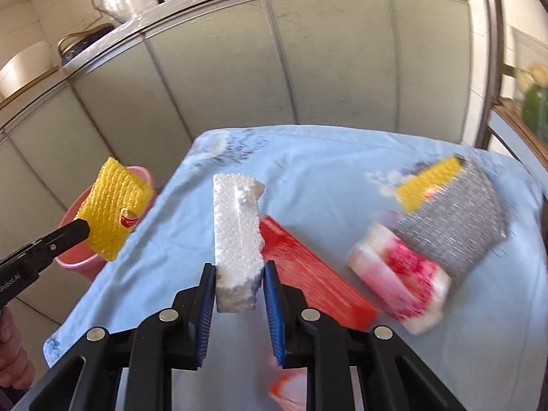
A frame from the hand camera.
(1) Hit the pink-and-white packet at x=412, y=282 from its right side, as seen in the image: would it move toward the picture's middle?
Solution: yes
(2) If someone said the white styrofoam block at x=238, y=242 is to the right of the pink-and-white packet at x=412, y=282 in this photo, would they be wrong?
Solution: yes
